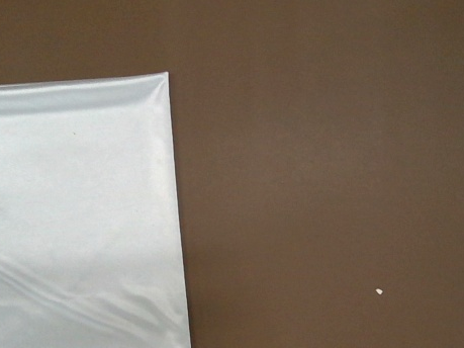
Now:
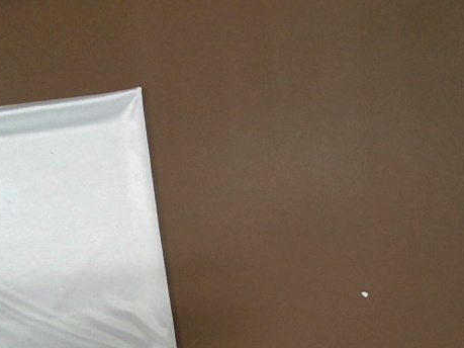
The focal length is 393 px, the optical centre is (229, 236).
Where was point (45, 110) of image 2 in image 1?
[70, 90]
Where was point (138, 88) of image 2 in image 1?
[165, 73]
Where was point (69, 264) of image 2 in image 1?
[86, 246]
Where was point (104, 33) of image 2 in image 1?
[133, 15]
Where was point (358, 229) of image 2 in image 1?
[376, 226]
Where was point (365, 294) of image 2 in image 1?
[379, 292]
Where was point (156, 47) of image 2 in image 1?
[185, 32]
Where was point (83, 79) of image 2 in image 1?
[110, 60]
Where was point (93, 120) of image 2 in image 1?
[118, 103]
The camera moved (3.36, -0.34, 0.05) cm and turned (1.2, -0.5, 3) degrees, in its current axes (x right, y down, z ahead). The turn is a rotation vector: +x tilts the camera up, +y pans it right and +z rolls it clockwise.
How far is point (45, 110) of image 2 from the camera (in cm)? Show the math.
Same point in image 1: (70, 90)
Lens distortion: small
With the camera's turn undone = (70, 90) rotated by (-1.2, 0.5, -3) degrees = (68, 108)
Shift in x = 68 - 45 = 23 px
Pixels from centre = 68 - 229 = -161 px
Depth = (focal length * move right - pixels from centre * move ahead) / shift = (393 * 3.36 - (-161) * 0.05) / 23 = (1320.48 - (-8.05)) / 23 = 1328.53 / 23 = 57.8 cm
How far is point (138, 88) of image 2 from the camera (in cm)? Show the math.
Same point in image 1: (165, 73)
Lens distortion: small
With the camera's turn undone = (165, 73) rotated by (-1.2, 0.5, -3) degrees = (161, 86)
Shift in x = 161 - 138 = 23 px
Pixels from centre = 161 - 229 = -68 px
Depth = (focal length * move right - pixels from centre * move ahead) / shift = (393 * 3.36 - (-68) * 0.05) / 23 = (1320.48 - (-3.4)) / 23 = 1323.88 / 23 = 57.6 cm
